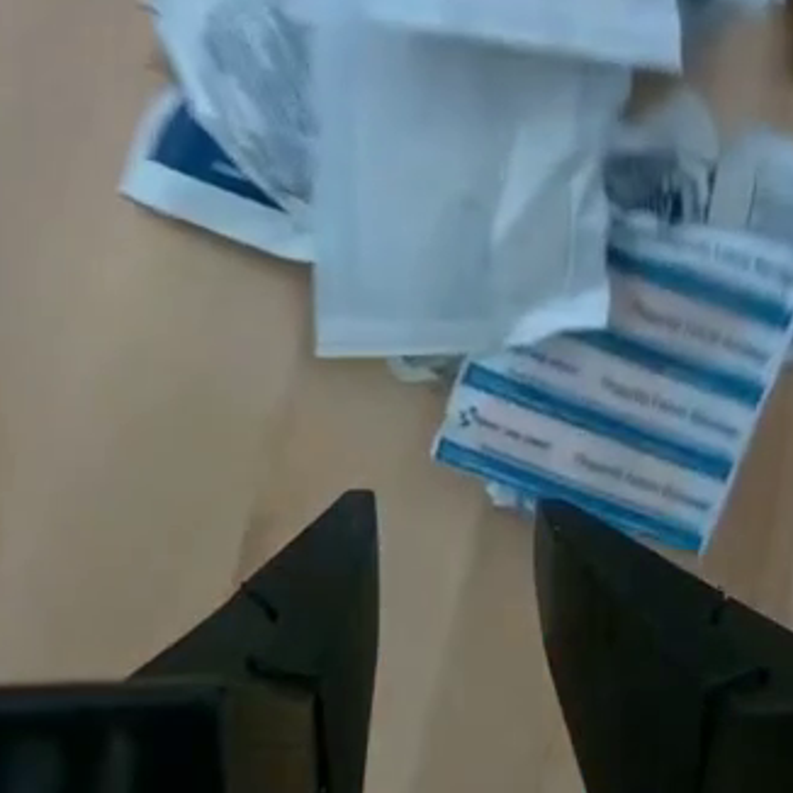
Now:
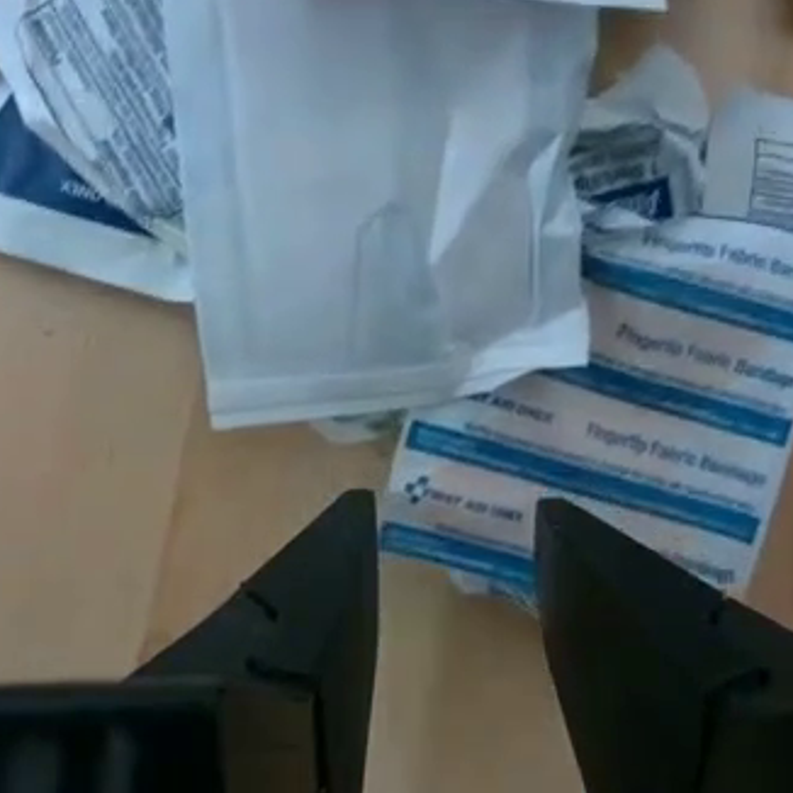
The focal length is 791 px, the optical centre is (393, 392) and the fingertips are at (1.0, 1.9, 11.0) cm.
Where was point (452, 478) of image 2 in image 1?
[495, 410]
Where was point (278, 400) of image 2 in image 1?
[370, 339]
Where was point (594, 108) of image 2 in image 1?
[626, 133]
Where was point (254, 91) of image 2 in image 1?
[371, 109]
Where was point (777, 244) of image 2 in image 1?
[760, 248]
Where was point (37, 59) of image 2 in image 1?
[209, 70]
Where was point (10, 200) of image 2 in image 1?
[177, 174]
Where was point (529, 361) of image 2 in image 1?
[561, 324]
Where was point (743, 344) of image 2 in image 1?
[729, 324]
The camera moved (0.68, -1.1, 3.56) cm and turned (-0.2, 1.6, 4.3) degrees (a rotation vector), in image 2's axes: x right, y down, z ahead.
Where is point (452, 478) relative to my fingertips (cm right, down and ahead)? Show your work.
In image 1: (495, 410)
Lens distortion: small
Corrected for the turn = (495, 410) rotated by (0.2, -1.6, -4.3) degrees = (474, 400)
Parallax in y = 400 - 478 = -78 px
Pixels from centre = 400 - 392 = 8 px
Depth = (focal length * move down - pixels from centre * move ahead) / parallax = (791 * (-1.1) - 8 * 3.56) / (-78) = (-870.1 - 28.48) / (-78) = -898.58 / (-78) = 11.5 cm
Right of the camera = (x - centre x) * depth / focal length = (452 - 393) * 11.5 / 791 = 0.9 cm
Down from the camera = (y - centre y) * depth / focal length = (478 - 392) * 11.5 / 791 = 1.3 cm
Offset = (right, down, depth) - fingertips = (0.9, 1.3, 11.5) - (1.0, 1.9, 11.0) = (-0.1, -0.6, 0.5) cm
If I closed now, would that point be between the fingertips? maybe
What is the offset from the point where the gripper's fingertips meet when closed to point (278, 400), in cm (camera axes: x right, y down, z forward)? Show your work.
In image 1: (370, 339)
Lens distortion: small
Corrected for the turn = (370, 339) rotated by (0.2, -1.6, -4.3) degrees = (344, 339)
Parallax in x = 344 - 278 = 66 px
Pixels from centre = 344 - 393 = -49 px
Depth = (focal length * move right - pixels from centre * move ahead) / parallax = (791 * 0.68 - (-49) * 3.56) / 66 = (537.88 - (-174.44)) / 66 = 712.32 / 66 = 10.8 cm
Right of the camera = (x - centre x) * depth / focal length = (278 - 393) * 10.8 / 791 = -1.6 cm
Down from the camera = (y - centre y) * depth / focal length = (400 - 392) * 10.8 / 791 = 0.1 cm
Offset = (right, down, depth) - fingertips = (-1.6, 0.1, 10.8) - (1.0, 1.9, 11.0) = (-2.6, -1.8, -0.2) cm
If I closed now, would that point be between the fingertips? maybe
